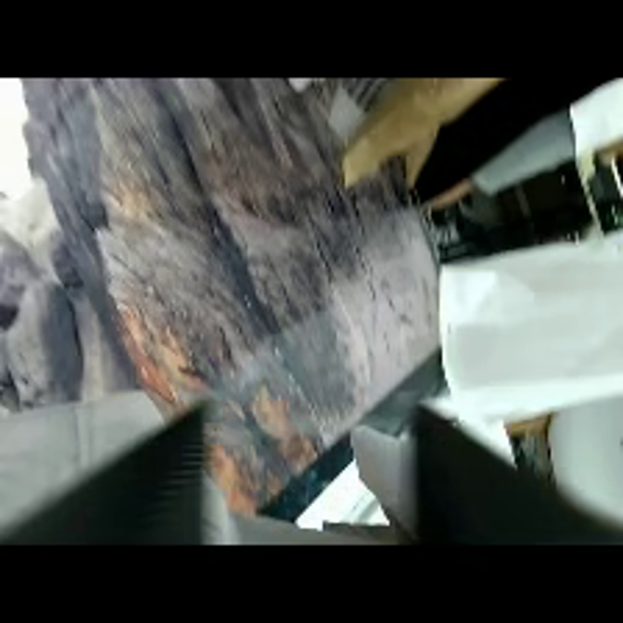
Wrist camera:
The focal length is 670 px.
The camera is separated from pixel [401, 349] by 97.3 centimetres.
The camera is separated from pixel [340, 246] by 92.7 centimetres.
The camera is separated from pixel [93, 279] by 61.4 centimetres.
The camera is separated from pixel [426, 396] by 98.8 centimetres.
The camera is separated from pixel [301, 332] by 80.8 centimetres.
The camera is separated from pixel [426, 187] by 121.7 centimetres.
